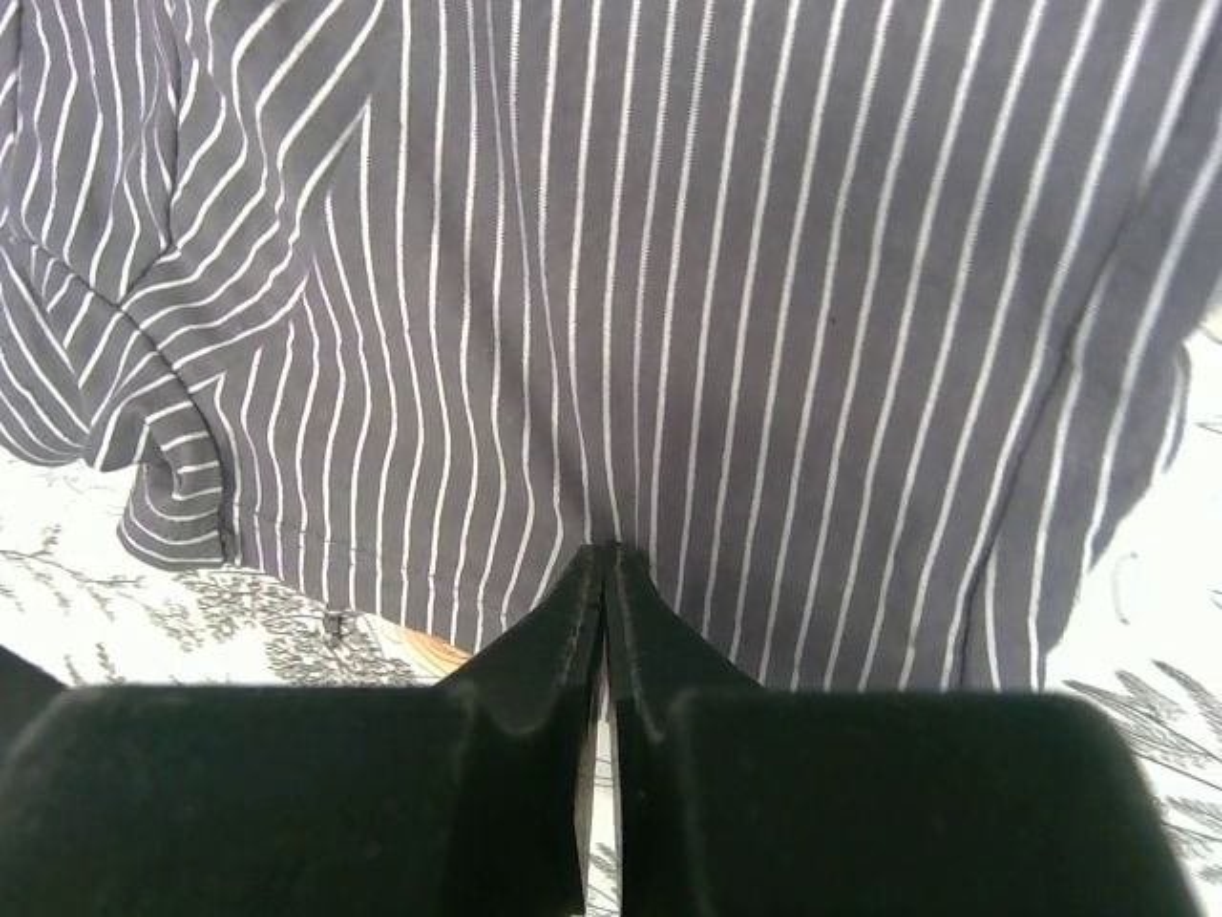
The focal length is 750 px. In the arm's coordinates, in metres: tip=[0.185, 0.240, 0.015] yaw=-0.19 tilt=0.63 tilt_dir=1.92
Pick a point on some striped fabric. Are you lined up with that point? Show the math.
Striped fabric: at (804, 300)
Going straight down, the gripper lands at: (611, 555)
Offset right in the image: about 0.034 m
Offset up in the image: about 0.052 m
Image right, in the arm's axes = (cos(yaw), sin(yaw)) = (cos(-0.19), sin(-0.19)) = (0.982, -0.189)
Image up, in the arm's axes = (-sin(yaw), cos(yaw)) = (0.189, 0.982)
Move = offset right * image right + offset up * image up = 0.034 * (0.982, -0.189) + 0.052 * (0.189, 0.982) = (0.043, 0.045) m
Target = tip + move = (0.185, 0.240) + (0.043, 0.045) = (0.228, 0.285) m
Distance to move = sqrt(0.043^2 + 0.045^2) = 0.062 m
Lined up (within 0.02 m)? 0.062 >= 0.02, so no
